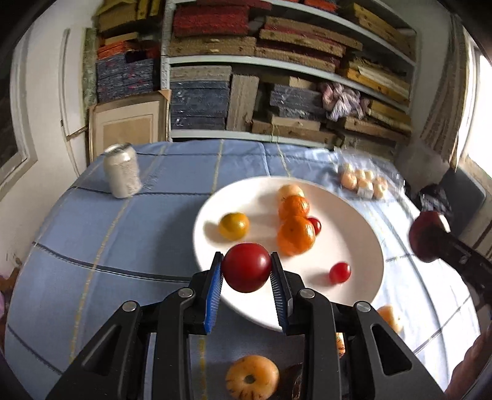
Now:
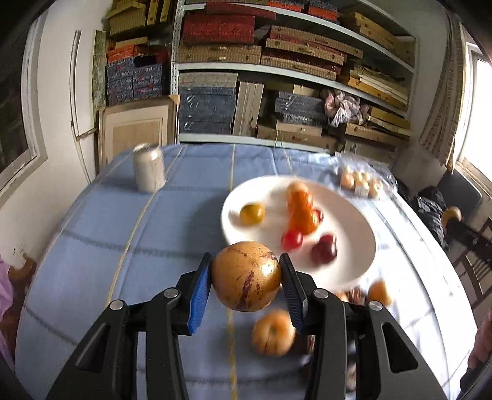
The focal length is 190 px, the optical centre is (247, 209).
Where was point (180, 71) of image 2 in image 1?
[171, 65]
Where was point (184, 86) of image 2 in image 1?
[175, 80]
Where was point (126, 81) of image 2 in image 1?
[117, 78]
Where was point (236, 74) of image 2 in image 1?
[229, 67]
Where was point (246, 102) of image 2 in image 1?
[240, 95]
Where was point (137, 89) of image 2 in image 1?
[127, 85]
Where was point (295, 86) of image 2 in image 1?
[292, 79]
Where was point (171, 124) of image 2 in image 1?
[161, 120]
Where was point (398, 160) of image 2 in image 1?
[399, 156]
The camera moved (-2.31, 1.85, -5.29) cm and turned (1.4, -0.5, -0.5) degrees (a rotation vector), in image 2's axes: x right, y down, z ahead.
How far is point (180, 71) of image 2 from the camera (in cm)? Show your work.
Match in image 1: (171, 65)
Lens distortion: too large to triangulate
Depth by eye ≈ 95.7 cm
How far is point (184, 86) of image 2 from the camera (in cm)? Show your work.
Match in image 1: (175, 80)
Lens distortion: too large to triangulate
Depth by eye ≈ 102.3 cm
